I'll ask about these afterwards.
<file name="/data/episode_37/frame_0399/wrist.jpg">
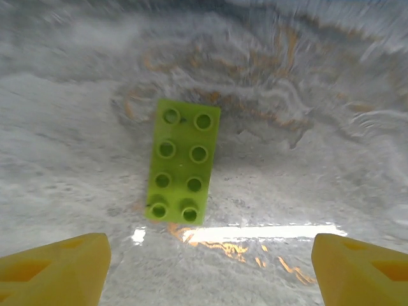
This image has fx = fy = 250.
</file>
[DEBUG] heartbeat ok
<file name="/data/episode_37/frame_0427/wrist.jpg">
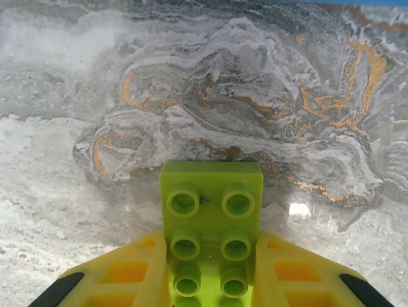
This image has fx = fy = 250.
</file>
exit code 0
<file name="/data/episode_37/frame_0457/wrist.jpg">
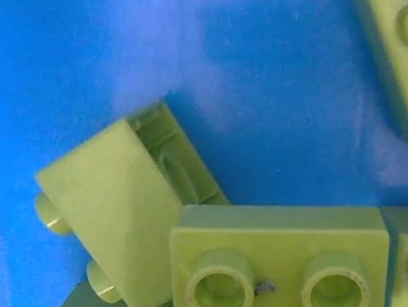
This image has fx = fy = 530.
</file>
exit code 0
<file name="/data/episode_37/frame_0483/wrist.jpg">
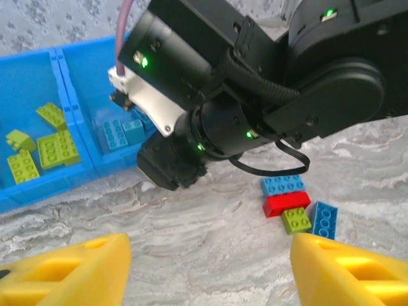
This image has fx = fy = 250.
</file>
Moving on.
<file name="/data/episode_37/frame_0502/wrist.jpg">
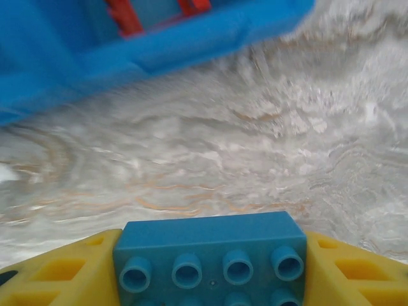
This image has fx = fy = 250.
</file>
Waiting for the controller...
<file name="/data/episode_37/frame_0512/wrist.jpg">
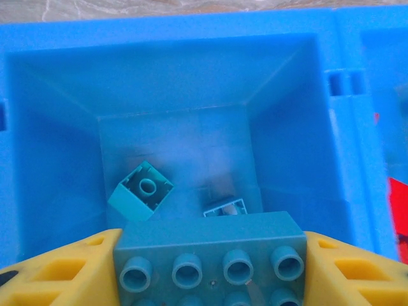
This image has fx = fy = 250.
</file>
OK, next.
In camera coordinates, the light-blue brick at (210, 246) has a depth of 0.08 m.
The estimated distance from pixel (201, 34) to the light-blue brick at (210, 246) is 0.08 m.
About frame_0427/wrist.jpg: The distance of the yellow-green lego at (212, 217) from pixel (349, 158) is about 0.05 m.
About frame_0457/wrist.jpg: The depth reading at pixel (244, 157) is 0.12 m.
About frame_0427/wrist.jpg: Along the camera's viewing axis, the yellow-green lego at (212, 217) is 0.08 m out.
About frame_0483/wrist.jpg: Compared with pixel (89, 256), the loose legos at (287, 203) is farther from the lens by 0.30 m.
